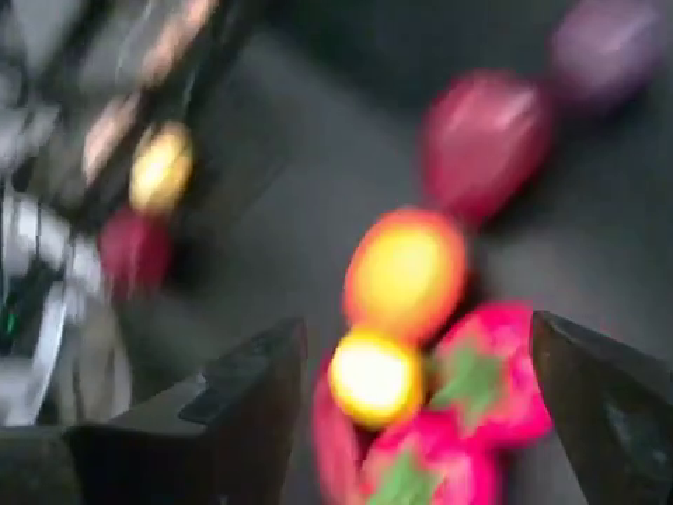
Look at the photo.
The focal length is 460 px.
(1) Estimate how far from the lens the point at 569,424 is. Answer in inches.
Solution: ~3.3in
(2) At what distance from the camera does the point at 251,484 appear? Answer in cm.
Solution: ~7.3cm
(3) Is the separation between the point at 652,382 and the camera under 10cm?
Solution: yes
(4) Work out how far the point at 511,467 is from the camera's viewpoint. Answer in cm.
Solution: ~25.7cm
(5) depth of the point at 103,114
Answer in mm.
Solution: ~658mm
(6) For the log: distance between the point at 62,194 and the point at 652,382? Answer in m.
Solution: ~0.710m
